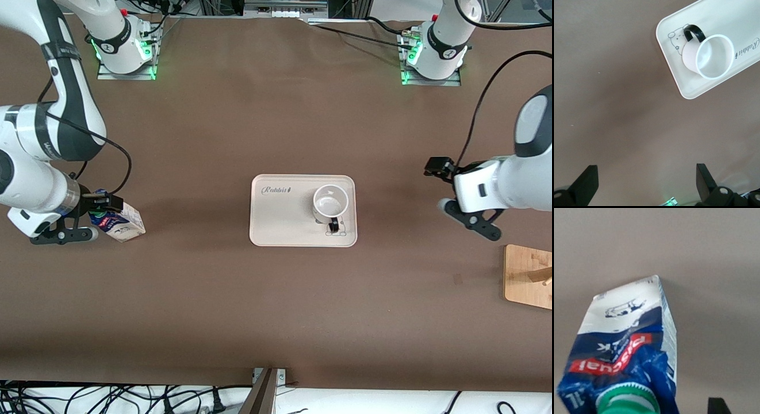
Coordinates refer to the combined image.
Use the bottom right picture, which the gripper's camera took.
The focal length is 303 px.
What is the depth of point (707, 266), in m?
0.321
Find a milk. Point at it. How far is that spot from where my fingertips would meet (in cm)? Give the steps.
Where the fingertips would meet: at (621, 404), depth ~ 16.4 cm
Milk: at (628, 340), depth ~ 18.2 cm
Ahead = object depth - fingertip depth = 18.2 - 16.4 = 1.8 cm
Right of the fingertips ~ 0.3 cm
Down from the fingertips ~ -3.2 cm
Total distance = sqrt(ahead**2 + right**2 + down**2) = sqrt(1.8**2 + 0.3**2 + (-3.2)**2) = 3.7 cm
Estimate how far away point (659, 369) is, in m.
0.147
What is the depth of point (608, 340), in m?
0.199
